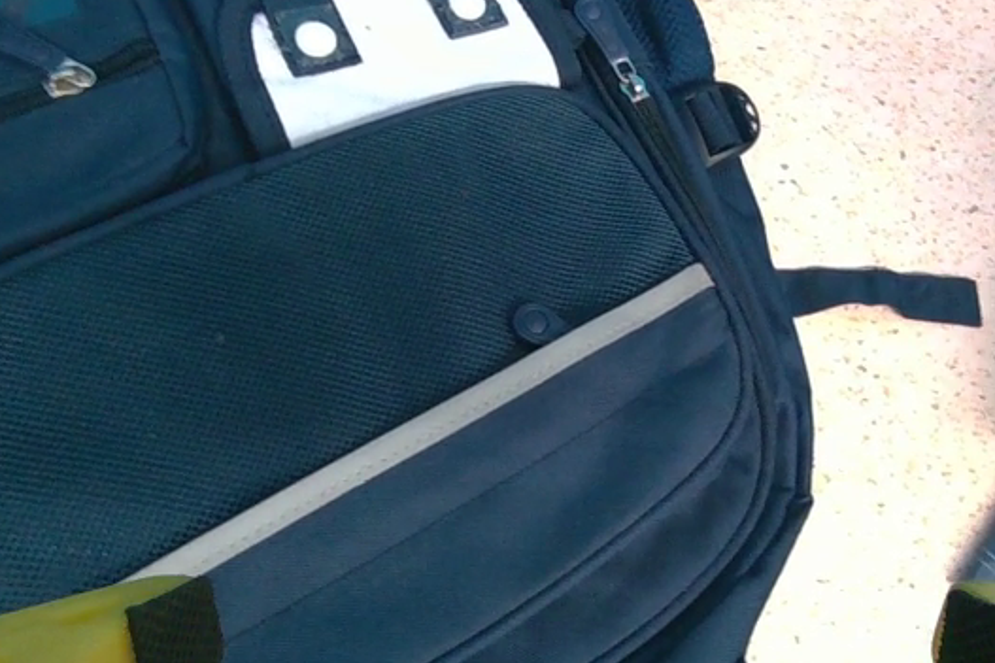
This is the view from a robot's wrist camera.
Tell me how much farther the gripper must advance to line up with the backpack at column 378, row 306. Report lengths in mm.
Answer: About 137 millimetres, forward only.
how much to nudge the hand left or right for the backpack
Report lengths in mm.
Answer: That's 59 millimetres left.
